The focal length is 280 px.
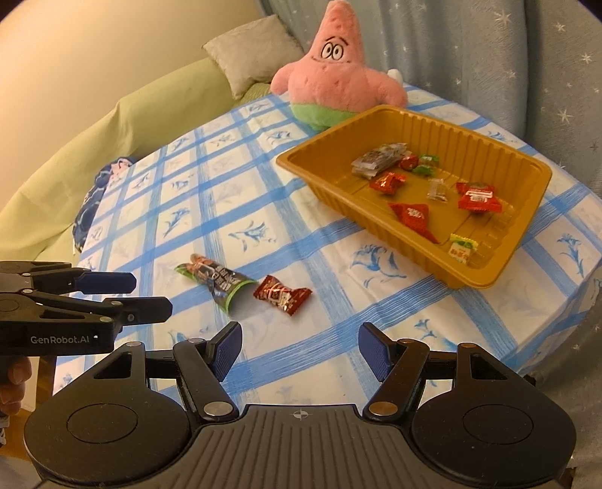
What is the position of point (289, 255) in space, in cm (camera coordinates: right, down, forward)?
(-1.3, -0.5, 31.9)

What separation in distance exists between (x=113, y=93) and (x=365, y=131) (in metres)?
1.610

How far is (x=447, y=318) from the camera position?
221 millimetres

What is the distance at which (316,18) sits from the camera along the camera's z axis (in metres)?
0.855

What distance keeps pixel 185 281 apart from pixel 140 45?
1597 millimetres

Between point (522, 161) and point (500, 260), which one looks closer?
point (500, 260)

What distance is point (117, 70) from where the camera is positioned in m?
1.067

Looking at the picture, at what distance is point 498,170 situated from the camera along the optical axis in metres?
0.271

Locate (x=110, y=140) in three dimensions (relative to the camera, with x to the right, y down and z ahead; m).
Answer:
(-1.048, -0.664, 1.190)

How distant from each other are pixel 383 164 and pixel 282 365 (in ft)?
0.910

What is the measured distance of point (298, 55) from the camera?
114.6 cm

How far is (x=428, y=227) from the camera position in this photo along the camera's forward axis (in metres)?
0.287

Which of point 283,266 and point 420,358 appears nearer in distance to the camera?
point 420,358

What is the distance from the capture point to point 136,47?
1029mm

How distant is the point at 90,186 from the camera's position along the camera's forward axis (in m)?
1.281

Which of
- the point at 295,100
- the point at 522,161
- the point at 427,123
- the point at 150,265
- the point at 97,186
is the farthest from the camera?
the point at 97,186

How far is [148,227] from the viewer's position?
1.462 ft

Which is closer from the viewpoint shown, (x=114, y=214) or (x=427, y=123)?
(x=427, y=123)

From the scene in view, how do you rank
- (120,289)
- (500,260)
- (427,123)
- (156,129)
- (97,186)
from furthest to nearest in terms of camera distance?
(156,129), (97,186), (427,123), (120,289), (500,260)

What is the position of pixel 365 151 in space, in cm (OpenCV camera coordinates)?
(9.4, -15.9, 38.2)

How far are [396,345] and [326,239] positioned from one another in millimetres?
228

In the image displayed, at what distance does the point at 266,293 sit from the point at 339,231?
10.9cm

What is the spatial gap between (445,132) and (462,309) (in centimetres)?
23.7
